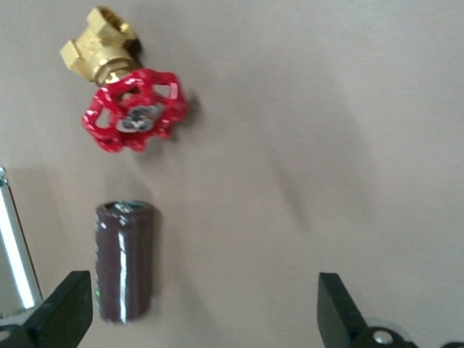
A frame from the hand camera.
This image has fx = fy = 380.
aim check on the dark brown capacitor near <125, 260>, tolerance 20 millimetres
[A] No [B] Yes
[A]
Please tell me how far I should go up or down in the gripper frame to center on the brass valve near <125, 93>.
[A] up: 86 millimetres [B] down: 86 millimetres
[A]
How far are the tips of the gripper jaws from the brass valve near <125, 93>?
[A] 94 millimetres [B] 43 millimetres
[A]
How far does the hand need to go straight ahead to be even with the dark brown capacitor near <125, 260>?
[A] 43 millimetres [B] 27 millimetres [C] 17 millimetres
[A]
